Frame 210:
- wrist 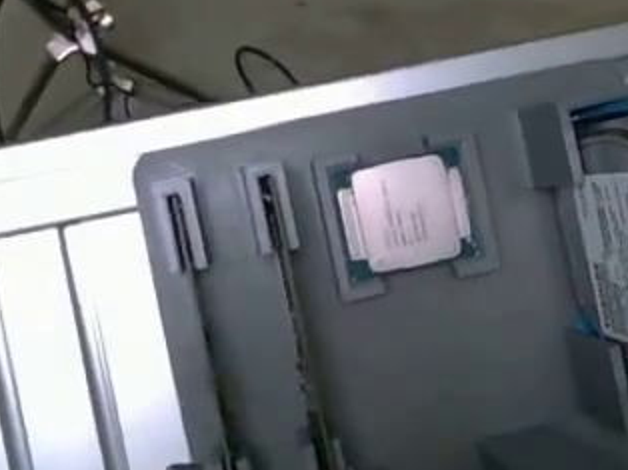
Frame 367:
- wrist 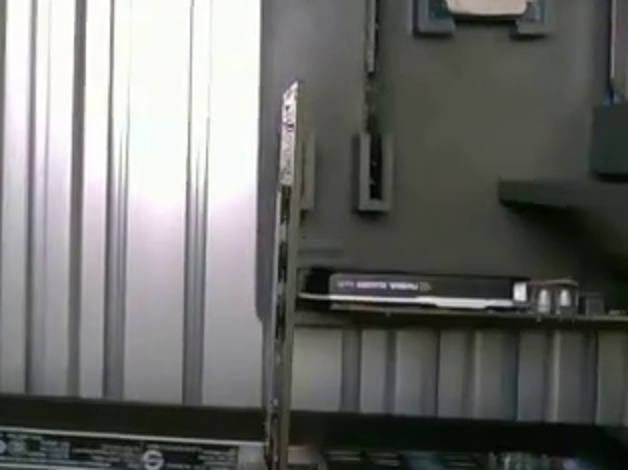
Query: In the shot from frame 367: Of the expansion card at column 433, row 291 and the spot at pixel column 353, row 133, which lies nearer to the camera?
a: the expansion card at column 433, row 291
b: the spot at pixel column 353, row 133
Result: a
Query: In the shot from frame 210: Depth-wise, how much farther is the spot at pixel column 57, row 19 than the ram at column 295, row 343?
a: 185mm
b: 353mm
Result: b
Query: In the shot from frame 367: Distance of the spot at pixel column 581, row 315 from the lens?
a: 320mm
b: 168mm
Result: a
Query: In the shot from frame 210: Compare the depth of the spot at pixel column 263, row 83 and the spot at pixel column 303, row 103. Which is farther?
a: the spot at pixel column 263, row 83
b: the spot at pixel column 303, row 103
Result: a
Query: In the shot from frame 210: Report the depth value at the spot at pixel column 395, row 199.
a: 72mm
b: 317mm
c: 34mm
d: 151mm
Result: b
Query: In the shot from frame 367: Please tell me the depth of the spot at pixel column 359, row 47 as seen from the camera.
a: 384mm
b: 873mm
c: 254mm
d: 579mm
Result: a
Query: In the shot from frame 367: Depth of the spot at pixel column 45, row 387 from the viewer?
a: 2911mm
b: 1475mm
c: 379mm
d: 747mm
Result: c
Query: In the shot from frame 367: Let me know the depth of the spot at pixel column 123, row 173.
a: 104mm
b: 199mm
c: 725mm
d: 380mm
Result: d
